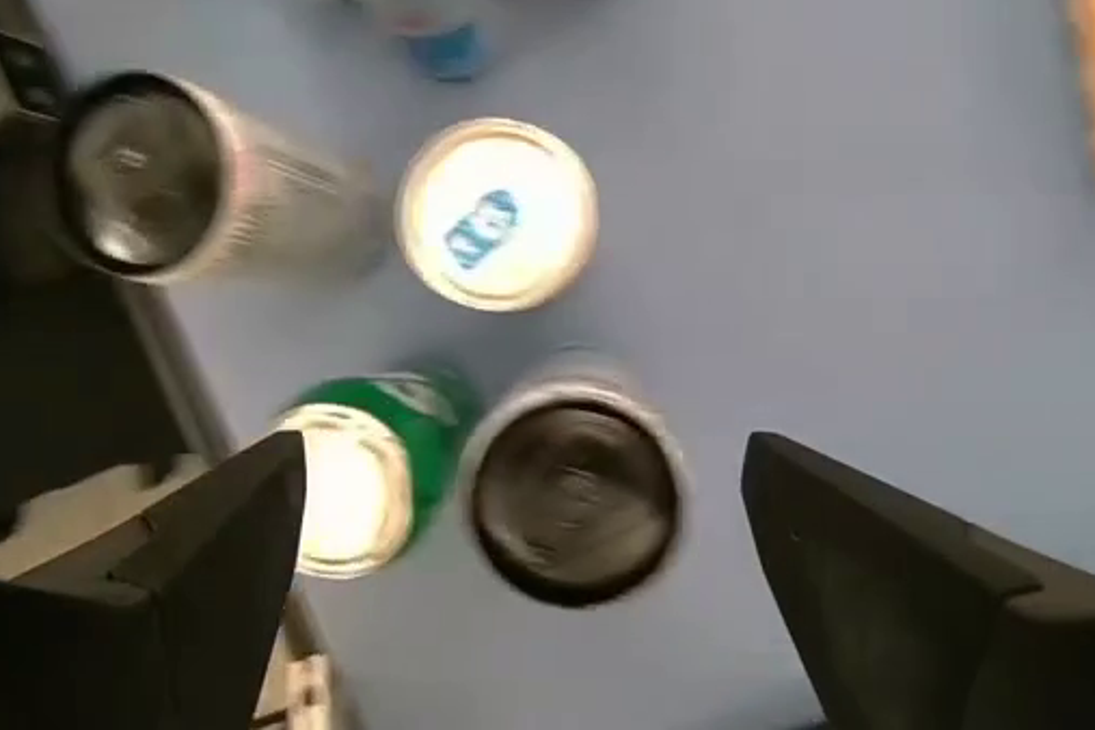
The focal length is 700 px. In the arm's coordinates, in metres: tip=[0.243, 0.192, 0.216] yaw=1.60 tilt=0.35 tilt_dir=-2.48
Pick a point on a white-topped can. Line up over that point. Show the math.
White-topped can: pixel (493, 210)
Spot straight below the gripper: (564, 399)
Gap right in the image ≈ -0.022 m
Gap up in the image ≈ 0.049 m
Image right, in the arm's axes = (cos(yaw), sin(yaw)) = (cos(1.60), sin(1.60)) = (-0.029, 1.000)
Image up, in the arm's axes = (-sin(yaw), cos(yaw)) = (-1.000, -0.029)
Move = gap right × image right + gap up × image up = -0.022 × (-0.029, 1.000) + 0.049 × (-1.000, -0.029) = (-0.048, -0.023) m
New position = tip + move = (0.243, 0.192) + (-0.048, -0.023) = (0.195, 0.169) m
Distance to move = √((-0.048)² + (-0.023)²) = 0.053 m
Lined up already (within 0.02 m)? 0.053 ≥ 0.02, so no
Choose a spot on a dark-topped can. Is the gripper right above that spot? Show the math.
Dark-topped can: pixel (573, 491)
Spot straight below the gripper: (564, 399)
Gap right in the image ≈ 0.002 m
Gap up in the image ≈ -0.023 m
Image right, in the arm's axes = (cos(yaw), sin(yaw)) = (cos(1.60), sin(1.60)) = (-0.029, 1.000)
Image up, in the arm's axes = (-sin(yaw), cos(yaw)) = (-1.000, -0.029)
Move = gap right × image right + gap up × image up = 0.002 × (-0.029, 1.000) + (-0.023) × (-1.000, -0.029) = (0.023, 0.003) m
New position = tip + move = (0.243, 0.192) + (0.023, 0.003) = (0.266, 0.195) m
Distance to move = √(0.023² + 0.003²) = 0.023 m
Lined up (within 0.02 m)? 0.023 ≥ 0.02, so no
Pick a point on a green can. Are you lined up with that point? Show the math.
Green can: pixel (344, 471)
Spot straight below the gripper: (564, 399)
Gap right in the image ≈ -0.067 m
Gap up in the image ≈ -0.028 m
Image right, in the arm's axes = (cos(yaw), sin(yaw)) = (cos(1.60), sin(1.60)) = (-0.029, 1.000)
Image up, in the arm's axes = (-sin(yaw), cos(yaw)) = (-1.000, -0.029)
Move = gap right × image right + gap up × image up = -0.067 × (-0.029, 1.000) + (-0.028) × (-1.000, -0.029) = (0.030, -0.066) m
New position = tip + move = (0.243, 0.192) + (0.030, -0.066) = (0.273, 0.126) m
Distance to move = √(0.030² + (-0.066)²) = 0.072 m
Lined up (within 0.02 m)? 0.072 ≥ 0.02, so no
